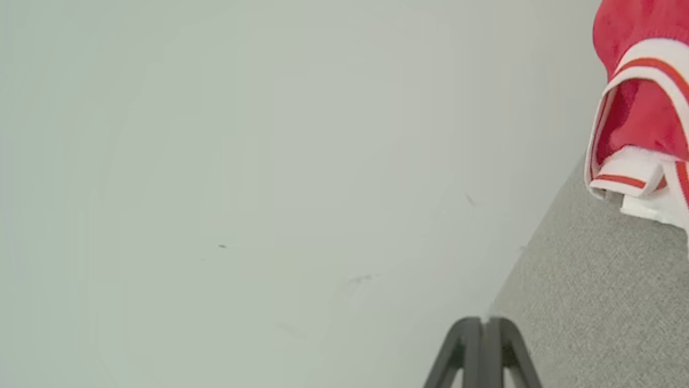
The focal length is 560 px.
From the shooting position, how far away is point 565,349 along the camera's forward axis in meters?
0.283

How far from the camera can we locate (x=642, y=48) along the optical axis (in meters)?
0.196

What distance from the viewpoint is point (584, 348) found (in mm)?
266

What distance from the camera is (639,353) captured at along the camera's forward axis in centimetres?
22.1

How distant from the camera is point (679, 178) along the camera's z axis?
17.4 centimetres

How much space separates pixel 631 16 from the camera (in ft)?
0.709

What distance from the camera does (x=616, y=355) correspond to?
0.773 feet

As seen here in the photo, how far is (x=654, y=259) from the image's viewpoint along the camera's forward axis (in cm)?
24.3
